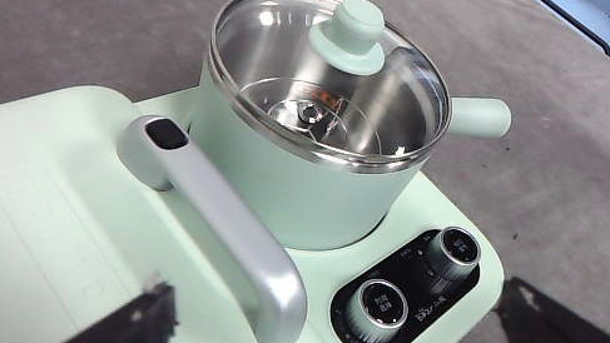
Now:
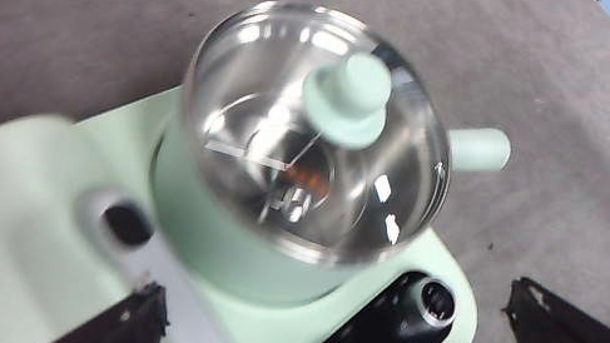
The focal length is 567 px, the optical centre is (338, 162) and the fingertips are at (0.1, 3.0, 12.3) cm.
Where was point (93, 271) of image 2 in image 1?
[138, 189]
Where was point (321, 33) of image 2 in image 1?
[321, 15]
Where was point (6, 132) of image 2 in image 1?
[62, 93]
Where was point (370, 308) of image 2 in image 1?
[396, 257]
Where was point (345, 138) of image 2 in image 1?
[349, 67]
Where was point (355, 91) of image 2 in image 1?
[354, 22]
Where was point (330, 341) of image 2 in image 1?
[359, 278]
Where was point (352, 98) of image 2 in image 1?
[352, 27]
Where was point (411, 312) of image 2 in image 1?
[436, 260]
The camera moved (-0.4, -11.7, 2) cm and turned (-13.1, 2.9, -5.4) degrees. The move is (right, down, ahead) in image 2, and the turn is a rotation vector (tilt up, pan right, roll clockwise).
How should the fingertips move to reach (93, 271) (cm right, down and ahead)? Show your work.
Same point in image 1: (138, 189)
Lens distortion: small
Corrected for the turn = (138, 189) rotated by (13.1, -2.9, 5.4) degrees = (105, 36)
Parallax in y = 36 − 271 = -235 px
Pixels from centre = 36 − 162 = -126 px
Depth = (focal length × move down − pixels from centre × move ahead) / parallax = (567 × (-11.7) − (-126) × 2) / (-235) = (-6633.9 − (-252)) / (-235) = -6381.9 / (-235) = 27.2 cm
Right of the camera = (x − centre x) × depth / focal length = (93 − 338) × 27.2 / 567 = -11.8 cm
Down from the camera = (y − centre y) × depth / focal length = (271 − 162) × 27.2 / 567 = 5.2 cm
From the fingertips = (right, down, depth) − fingertips = (-11.8, 5.2, 27.2) − (0.1, 3.0, 12.3) = (-11.9, 2.2, 14.9) cm
Would closing now pinch that exact spot? no
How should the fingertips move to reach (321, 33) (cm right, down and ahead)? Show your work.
Same point in image 1: (321, 15)
Lens distortion: small
Corrected for the turn = (321, 15) rotated by (13.1, -2.9, 5.4) degrees = (311, -138)
Parallax in y = -138 − 33 = -171 px
Pixels from centre = -138 − 162 = -300 px
Depth = (focal length × move down − pixels from centre × move ahead) / parallax = (567 × (-11.7) − (-300) × 2) / (-171) = (-6633.9 − (-600)) / (-171) = -6033.9 / (-171) = 35.3 cm
Right of the camera = (x − centre x) × depth / focal length = (321 − 338) × 35.3 / 567 = -1.1 cm
Down from the camera = (y − centre y) × depth / focal length = (33 − 162) × 35.3 / 567 = -8.0 cm
From the fingertips = (right, down, depth) − fingertips = (-1.1, -8.0, 35.3) − (0.1, 3.0, 12.3) = (-1.2, -11.0, 23.0) cm
Would closing now pinch that exact spot? no
